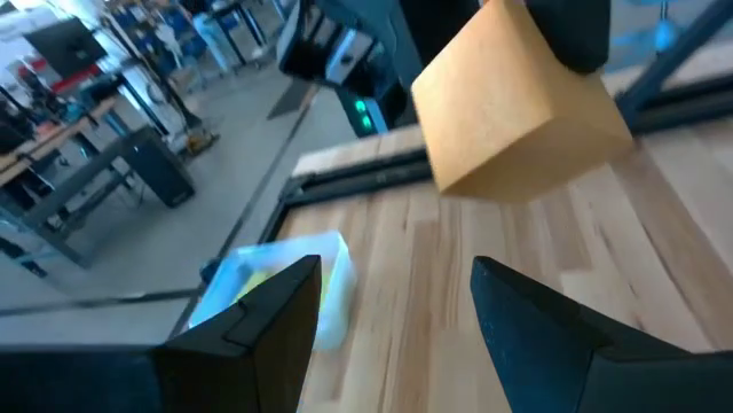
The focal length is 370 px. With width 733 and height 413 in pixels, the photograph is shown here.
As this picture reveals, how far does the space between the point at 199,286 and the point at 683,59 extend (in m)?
2.320

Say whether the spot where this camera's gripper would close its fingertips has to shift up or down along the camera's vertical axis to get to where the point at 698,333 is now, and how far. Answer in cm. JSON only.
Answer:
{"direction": "down", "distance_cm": 7.9}

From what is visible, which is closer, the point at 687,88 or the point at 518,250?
the point at 518,250

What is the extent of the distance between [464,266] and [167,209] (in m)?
3.392

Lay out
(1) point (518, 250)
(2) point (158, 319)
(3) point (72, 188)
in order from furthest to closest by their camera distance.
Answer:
(3) point (72, 188), (2) point (158, 319), (1) point (518, 250)

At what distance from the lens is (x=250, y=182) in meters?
2.993

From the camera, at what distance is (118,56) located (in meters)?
4.252

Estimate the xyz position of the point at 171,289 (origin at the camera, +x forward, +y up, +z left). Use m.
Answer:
(2.285, -0.493, 1.226)

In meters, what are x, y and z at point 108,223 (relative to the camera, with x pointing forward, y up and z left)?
(3.527, -0.126, 2.502)

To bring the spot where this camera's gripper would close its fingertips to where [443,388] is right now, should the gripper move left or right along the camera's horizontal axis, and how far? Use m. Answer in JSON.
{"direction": "right", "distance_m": 0.059}

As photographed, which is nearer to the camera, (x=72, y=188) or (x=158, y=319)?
(x=158, y=319)

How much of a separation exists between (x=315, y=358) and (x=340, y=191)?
29.5 centimetres

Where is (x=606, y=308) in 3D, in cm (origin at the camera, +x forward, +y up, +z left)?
(33.4, -8.9, -21.6)

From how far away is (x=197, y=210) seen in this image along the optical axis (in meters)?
3.004

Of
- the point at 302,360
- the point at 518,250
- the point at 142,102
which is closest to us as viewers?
the point at 302,360

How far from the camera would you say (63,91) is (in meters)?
3.489

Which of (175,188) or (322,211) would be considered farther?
(175,188)

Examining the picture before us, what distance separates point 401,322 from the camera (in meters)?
0.409

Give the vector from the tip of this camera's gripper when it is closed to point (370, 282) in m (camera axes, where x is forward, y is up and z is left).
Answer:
(0.361, -0.073, 0.008)

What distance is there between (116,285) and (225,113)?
108.74 inches

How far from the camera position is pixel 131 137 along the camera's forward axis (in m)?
3.218

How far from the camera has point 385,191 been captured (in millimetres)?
606

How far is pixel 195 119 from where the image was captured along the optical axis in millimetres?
4723

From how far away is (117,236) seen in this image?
126.63 inches

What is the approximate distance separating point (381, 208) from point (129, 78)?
4.874 meters

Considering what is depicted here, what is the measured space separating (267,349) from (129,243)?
11.664ft

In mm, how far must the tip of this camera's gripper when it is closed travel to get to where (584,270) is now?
335
